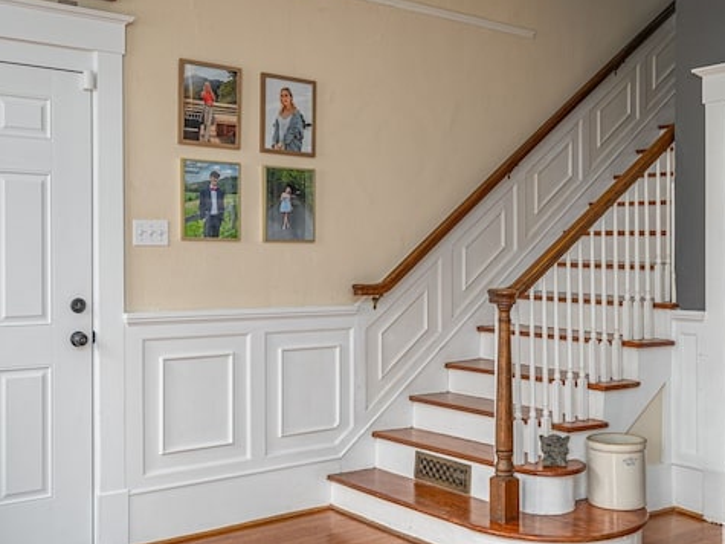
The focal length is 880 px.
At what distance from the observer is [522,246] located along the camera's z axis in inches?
205

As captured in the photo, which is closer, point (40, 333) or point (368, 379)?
point (40, 333)

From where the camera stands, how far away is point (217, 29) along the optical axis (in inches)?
161

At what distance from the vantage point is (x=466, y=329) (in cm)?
498

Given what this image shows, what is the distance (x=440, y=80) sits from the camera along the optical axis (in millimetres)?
4867

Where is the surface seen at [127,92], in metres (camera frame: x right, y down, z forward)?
(-1.02, -0.78, 3.83)

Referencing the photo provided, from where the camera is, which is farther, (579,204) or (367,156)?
(579,204)

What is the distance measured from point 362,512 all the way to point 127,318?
1.44 m

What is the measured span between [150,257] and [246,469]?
110 cm

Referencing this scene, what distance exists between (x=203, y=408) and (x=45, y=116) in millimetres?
1453

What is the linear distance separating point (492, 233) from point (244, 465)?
6.41 ft

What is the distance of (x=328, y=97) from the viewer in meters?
4.43

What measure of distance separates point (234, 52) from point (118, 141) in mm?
719

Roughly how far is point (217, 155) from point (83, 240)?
28.8 inches

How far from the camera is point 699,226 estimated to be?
434 cm

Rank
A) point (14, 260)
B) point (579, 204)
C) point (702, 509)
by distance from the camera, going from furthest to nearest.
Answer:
point (579, 204), point (702, 509), point (14, 260)

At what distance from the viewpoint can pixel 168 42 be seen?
155 inches

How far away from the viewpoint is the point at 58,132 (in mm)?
3695

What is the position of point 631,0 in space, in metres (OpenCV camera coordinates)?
(1.80, -1.81, 5.80)

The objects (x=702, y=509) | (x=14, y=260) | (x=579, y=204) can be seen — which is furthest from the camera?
(x=579, y=204)

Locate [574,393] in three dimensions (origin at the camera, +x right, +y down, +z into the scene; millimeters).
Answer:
(992, 568, 4082)

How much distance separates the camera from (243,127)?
4150 millimetres

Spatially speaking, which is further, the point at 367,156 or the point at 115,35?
the point at 367,156
